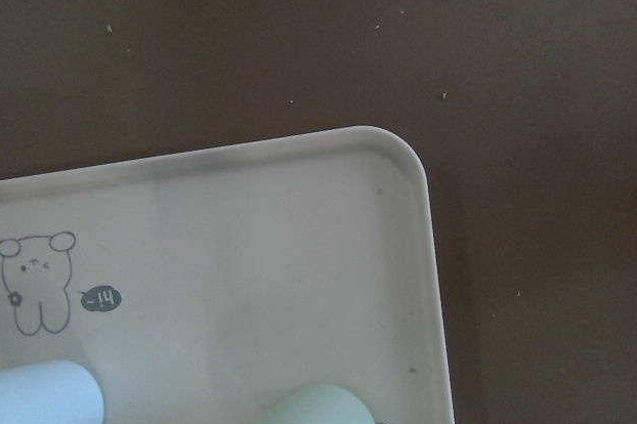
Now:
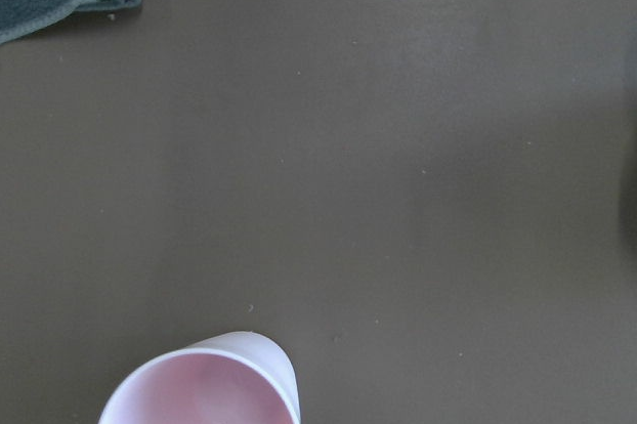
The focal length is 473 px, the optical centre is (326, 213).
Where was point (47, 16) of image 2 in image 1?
out of view
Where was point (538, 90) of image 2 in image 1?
out of view
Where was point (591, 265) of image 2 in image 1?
out of view
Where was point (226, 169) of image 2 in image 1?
out of view
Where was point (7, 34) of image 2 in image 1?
out of view
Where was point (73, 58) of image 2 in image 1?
out of view
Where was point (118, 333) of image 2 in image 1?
out of view
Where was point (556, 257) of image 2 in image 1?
out of view
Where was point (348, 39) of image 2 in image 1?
out of view
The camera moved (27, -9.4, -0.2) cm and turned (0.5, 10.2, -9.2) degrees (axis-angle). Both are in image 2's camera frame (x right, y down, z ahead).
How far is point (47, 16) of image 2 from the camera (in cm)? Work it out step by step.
In image 1: out of view, so can't triangulate
Depth ≈ 25.9 cm
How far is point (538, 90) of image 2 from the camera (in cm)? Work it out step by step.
In image 1: out of view, so can't triangulate
Depth ≈ 25.8 cm
